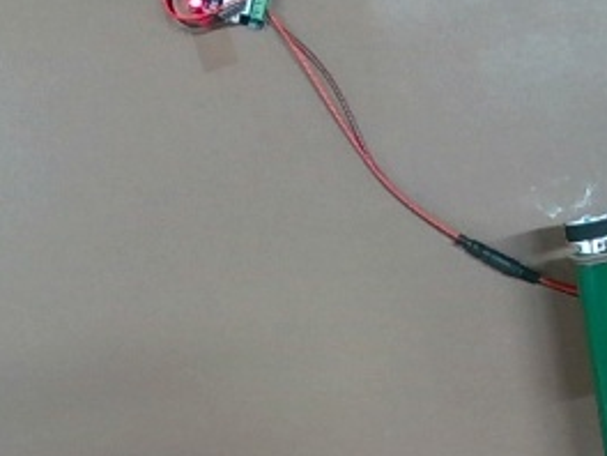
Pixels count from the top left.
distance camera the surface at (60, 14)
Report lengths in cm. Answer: It's roughly 59.5 cm from the lens.
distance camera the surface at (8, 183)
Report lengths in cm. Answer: It's roughly 60.6 cm from the lens.
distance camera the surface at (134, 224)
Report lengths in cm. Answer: It's roughly 60.3 cm from the lens.
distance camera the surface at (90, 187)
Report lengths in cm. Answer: It's roughly 60.3 cm from the lens.
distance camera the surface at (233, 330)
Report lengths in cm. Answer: It's roughly 60.6 cm from the lens.
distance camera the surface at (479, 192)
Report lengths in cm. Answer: It's roughly 59.0 cm from the lens.
